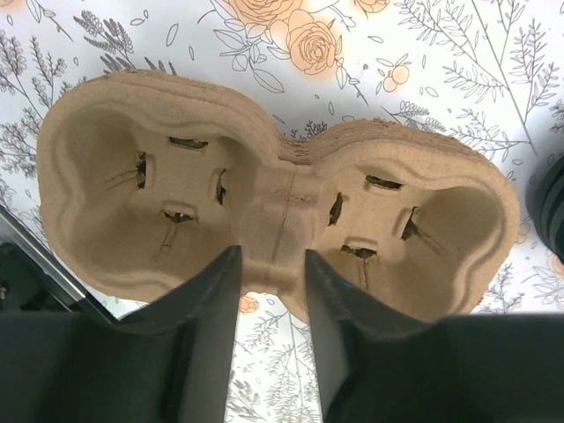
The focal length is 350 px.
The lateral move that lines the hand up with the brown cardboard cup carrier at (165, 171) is two inches left.
